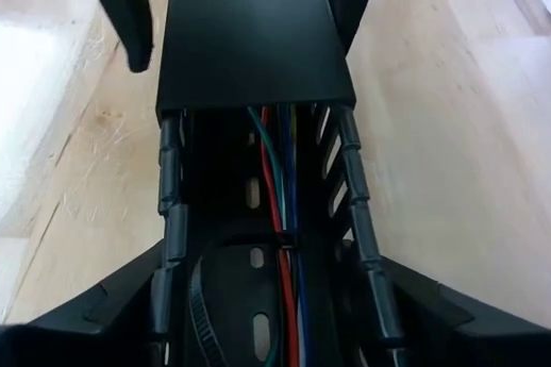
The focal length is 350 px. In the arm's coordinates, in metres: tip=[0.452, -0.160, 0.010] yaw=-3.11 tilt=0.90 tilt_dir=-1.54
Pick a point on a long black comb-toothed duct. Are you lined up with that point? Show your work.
Long black comb-toothed duct: at (170, 202)
Spot straight below the gripper: (257, 258)
Offset right in the image ≈ -0.023 m
Offset up in the image ≈ 0.000 m
Image right, in the arm's axes = (cos(yaw), sin(yaw)) = (cos(-3.11), sin(-3.11)) = (-1.000, -0.032)
Image up, in the arm's axes = (-sin(yaw), cos(yaw)) = (0.032, -1.000)
Move = offset right × image right + offset up × image up = -0.023 × (-1.000, -0.032) + 0.000 × (0.032, -1.000) = (0.023, 0.001) m
Target = tip + move = (0.452, -0.160) + (0.023, 0.001) = (0.475, -0.159) m
Distance to move = √(0.023² + 0.001²) = 0.023 m
Lined up (within 0.02 m)? 0.023 ≥ 0.02, so no
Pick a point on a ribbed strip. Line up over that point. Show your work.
Ribbed strip: at (200, 318)
Spot straight below the gripper: (257, 258)
Offset right in the image ≈ -0.018 m
Offset up in the image ≈ -0.019 m
Image right, in the arm's axes = (cos(yaw), sin(yaw)) = (cos(-3.11), sin(-3.11)) = (-1.000, -0.032)
Image up, in the arm's axes = (-sin(yaw), cos(yaw)) = (0.032, -1.000)
Move = offset right × image right + offset up × image up = -0.018 × (-1.000, -0.032) + (-0.019) × (0.032, -1.000) = (0.017, 0.020) m
Target = tip + move = (0.452, -0.160) + (0.017, 0.020) = (0.469, -0.140) m
Distance to move = √(0.017² + 0.020²) = 0.026 m
Lined up to begin with (within 0.02 m)? 0.026 ≥ 0.02, so no
